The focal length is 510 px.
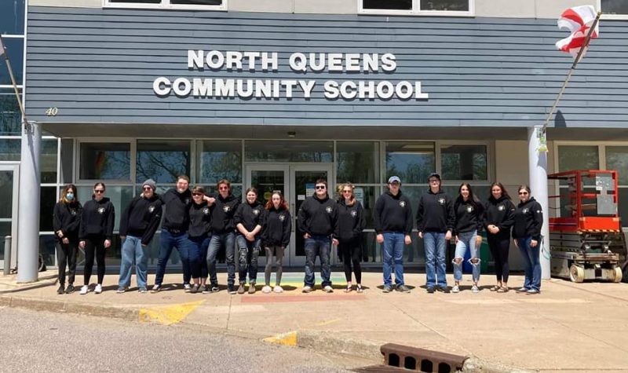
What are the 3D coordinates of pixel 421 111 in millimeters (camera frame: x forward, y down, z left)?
(10086, -1489, -2133)

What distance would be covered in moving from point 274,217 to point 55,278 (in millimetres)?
5037

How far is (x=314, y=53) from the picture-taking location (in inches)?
393

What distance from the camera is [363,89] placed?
998 cm

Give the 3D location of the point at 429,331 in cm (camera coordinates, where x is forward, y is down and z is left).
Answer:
(591, 168, -134)

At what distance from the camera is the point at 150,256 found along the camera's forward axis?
462 inches

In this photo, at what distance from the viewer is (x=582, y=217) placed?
33.3ft

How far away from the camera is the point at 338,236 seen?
8492 mm

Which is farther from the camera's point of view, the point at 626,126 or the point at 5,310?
the point at 626,126

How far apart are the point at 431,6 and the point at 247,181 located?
18.1 feet

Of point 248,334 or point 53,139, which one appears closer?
point 248,334

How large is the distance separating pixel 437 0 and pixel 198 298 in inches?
295

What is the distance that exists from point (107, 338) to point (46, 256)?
265 inches

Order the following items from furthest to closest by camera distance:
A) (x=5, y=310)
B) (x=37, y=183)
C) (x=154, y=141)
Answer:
(x=154, y=141)
(x=37, y=183)
(x=5, y=310)

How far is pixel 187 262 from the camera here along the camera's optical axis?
8.50 m

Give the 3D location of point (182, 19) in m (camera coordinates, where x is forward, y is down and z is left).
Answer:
(9.84, -3.22, 2.53)

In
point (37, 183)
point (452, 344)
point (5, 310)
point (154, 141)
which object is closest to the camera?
point (452, 344)

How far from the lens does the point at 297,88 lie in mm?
9898

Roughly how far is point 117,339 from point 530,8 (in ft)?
32.0

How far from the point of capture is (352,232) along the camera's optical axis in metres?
8.42

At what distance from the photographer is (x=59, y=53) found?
31.2 feet

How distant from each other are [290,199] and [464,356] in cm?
739

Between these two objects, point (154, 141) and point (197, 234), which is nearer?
point (197, 234)
